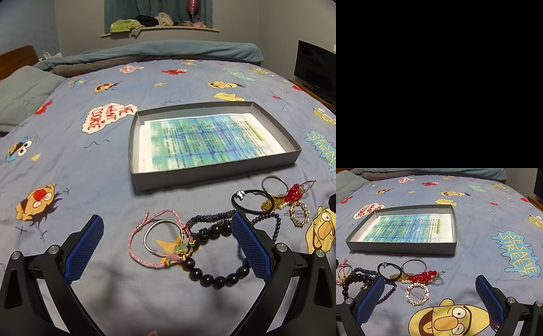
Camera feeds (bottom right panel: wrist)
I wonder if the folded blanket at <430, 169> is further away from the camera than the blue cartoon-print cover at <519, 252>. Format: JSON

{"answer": true}

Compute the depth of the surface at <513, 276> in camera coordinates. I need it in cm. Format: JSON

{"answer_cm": 20.2}

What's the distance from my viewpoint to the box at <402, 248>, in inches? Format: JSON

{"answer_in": 9.1}

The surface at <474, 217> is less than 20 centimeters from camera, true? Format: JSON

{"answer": false}

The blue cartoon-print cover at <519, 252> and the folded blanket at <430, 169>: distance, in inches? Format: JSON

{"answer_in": 44.3}

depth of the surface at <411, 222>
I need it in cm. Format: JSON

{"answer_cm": 34.2}

